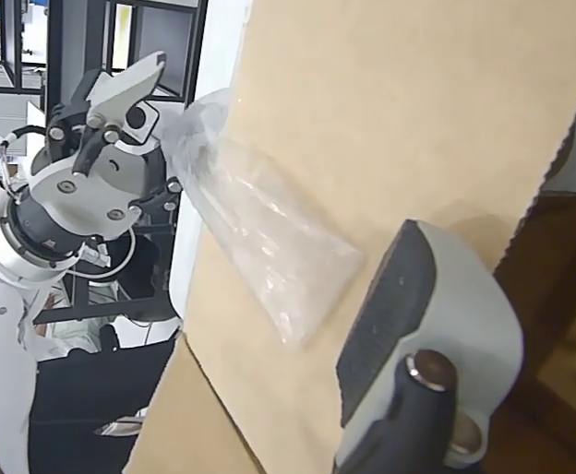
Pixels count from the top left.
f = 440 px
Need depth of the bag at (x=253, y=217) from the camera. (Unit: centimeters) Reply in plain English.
The distance between the lens and the bag at (x=253, y=217) is 17.4 cm.
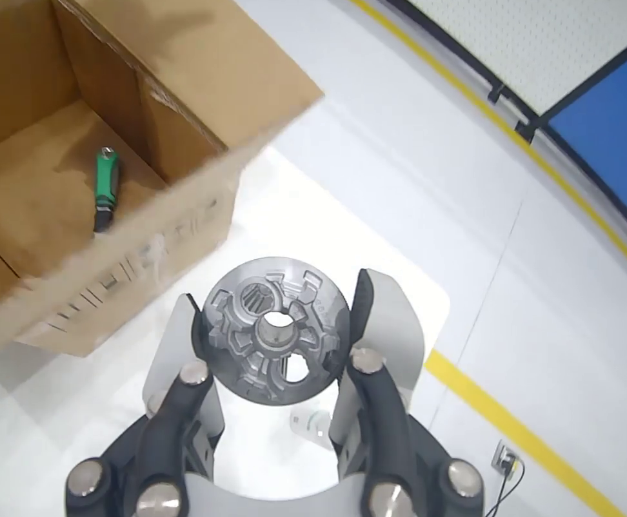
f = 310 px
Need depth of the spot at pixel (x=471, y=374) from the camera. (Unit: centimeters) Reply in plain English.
The distance between the lens and the spot at pixel (x=471, y=374) is 128.7 cm.
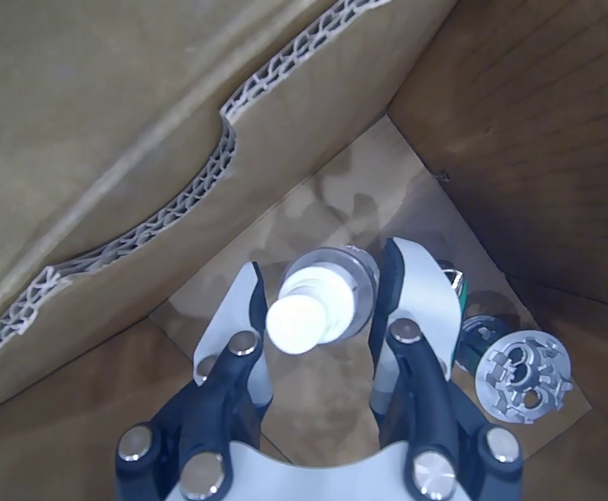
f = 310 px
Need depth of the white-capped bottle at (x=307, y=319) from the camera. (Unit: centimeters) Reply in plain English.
The distance between the lens and the white-capped bottle at (x=307, y=319) is 9.0 cm.
